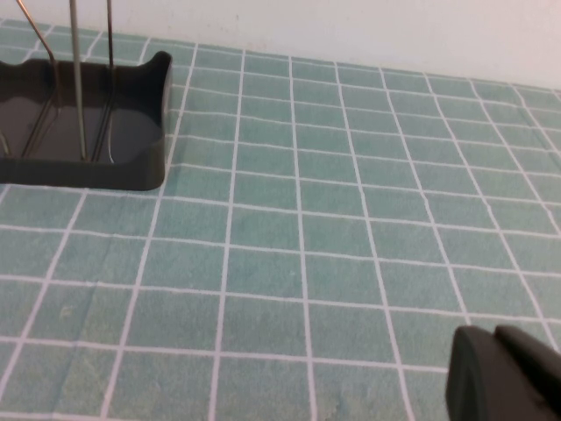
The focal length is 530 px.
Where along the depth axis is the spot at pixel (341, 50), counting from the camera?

Roughly 55.8 cm

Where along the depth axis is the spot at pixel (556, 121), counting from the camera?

Roughly 52.3 cm

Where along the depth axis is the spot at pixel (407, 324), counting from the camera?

Roughly 30.6 cm

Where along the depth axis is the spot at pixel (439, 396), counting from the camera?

Roughly 27.4 cm

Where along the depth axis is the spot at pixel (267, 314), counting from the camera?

Roughly 29.7 cm

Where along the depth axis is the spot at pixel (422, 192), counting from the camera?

Roughly 40.3 cm

